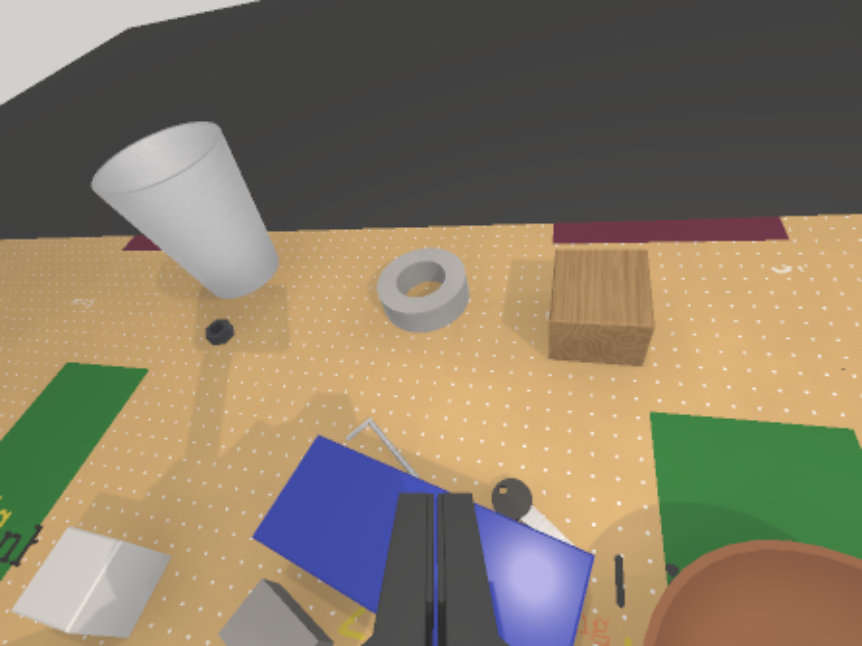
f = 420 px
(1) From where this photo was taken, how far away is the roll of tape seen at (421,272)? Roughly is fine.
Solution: ~29 cm
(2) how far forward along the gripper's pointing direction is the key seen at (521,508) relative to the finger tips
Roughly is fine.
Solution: ~7 cm
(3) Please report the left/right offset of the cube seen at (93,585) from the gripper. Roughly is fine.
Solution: 14 cm to the left
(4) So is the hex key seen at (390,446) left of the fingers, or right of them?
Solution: left
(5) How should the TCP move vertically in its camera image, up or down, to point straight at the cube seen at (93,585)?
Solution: down
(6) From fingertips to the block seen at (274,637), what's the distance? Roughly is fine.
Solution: ~12 cm
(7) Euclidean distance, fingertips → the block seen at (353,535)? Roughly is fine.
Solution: ~7 cm
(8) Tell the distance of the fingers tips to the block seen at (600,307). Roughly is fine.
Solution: ~15 cm
